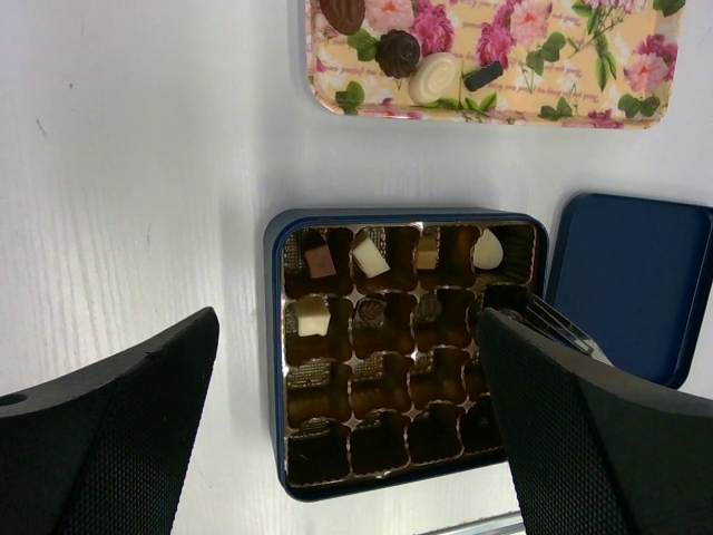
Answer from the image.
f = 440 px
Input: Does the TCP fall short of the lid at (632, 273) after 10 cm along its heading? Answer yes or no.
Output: Yes
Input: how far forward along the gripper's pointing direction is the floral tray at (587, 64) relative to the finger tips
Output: 250 mm
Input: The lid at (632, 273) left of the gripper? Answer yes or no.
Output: No
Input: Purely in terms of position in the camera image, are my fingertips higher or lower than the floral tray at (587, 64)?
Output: Lower
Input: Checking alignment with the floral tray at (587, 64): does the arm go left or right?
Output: Right
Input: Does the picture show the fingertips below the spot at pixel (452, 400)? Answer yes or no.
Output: No
